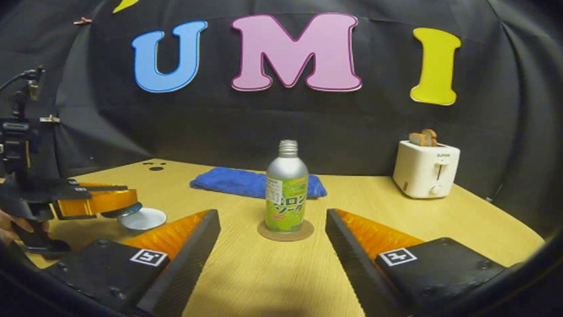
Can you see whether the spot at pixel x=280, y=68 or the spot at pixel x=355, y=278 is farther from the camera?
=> spot at pixel x=280, y=68
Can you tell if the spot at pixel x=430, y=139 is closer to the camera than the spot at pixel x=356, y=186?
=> Yes
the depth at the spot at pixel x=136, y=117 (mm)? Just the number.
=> 676
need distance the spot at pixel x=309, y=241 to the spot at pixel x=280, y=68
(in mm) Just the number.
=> 509
